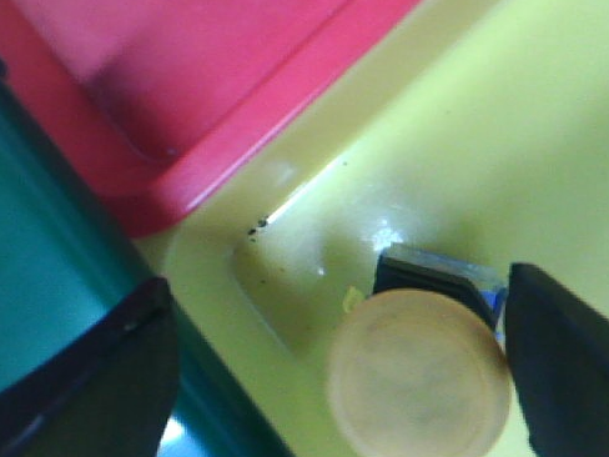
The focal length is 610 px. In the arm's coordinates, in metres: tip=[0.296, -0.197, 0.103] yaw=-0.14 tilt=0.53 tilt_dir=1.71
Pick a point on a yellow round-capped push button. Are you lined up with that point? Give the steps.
Yellow round-capped push button: at (419, 375)
Spot straight below the gripper: (349, 318)
Error right in the picture ~ 0.012 m
Error up in the picture ~ -0.009 m
Picture right, in the arm's axes = (cos(yaw), sin(yaw)) = (cos(-0.14), sin(-0.14)) = (0.990, -0.140)
Picture up, in the arm's axes = (-sin(yaw), cos(yaw)) = (0.140, 0.990)
Move = error right * picture right + error up * picture up = 0.012 * (0.990, -0.140) + (-0.009) * (0.140, 0.990) = (0.011, -0.011) m
Target = tip + move = (0.296, -0.197) + (0.011, -0.011) = (0.307, -0.208) m
Length of the move = sqrt(0.011**2 + (-0.011)**2) = 0.016 m
Lined up (within 0.02 m)? 0.016 < 0.02, so yes
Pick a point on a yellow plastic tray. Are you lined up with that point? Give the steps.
Yellow plastic tray: at (599, 103)
Spot straight below the gripper: (349, 318)
Error right in the picture ~ 0.067 m
Error up in the picture ~ 0.055 m
Picture right, in the arm's axes = (cos(yaw), sin(yaw)) = (cos(-0.14), sin(-0.14)) = (0.990, -0.140)
Picture up, in the arm's axes = (-sin(yaw), cos(yaw)) = (0.140, 0.990)
Move = error right * picture right + error up * picture up = 0.067 * (0.990, -0.140) + 0.055 * (0.140, 0.990) = (0.074, 0.045) m
Target = tip + move = (0.296, -0.197) + (0.074, 0.045) = (0.370, -0.152) m
Length of the move = sqrt(0.074**2 + 0.045**2) = 0.087 m
Lined up (within 0.02 m)? 0.087 >= 0.02, so no
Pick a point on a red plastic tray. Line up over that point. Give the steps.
Red plastic tray: at (300, 3)
Spot straight below the gripper: (349, 318)
Error right in the picture ~ -0.026 m
Error up in the picture ~ 0.094 m
Picture right, in the arm's axes = (cos(yaw), sin(yaw)) = (cos(-0.14), sin(-0.14)) = (0.990, -0.140)
Picture up, in the arm's axes = (-sin(yaw), cos(yaw)) = (0.140, 0.990)
Move = error right * picture right + error up * picture up = -0.026 * (0.990, -0.140) + 0.094 * (0.140, 0.990) = (-0.013, 0.097) m
Target = tip + move = (0.296, -0.197) + (-0.013, 0.097) = (0.283, -0.100) m
Length of the move = sqrt((-0.013)**2 + 0.097**2) = 0.098 m
Already lined up (within 0.02 m)? 0.098 >= 0.02, so no
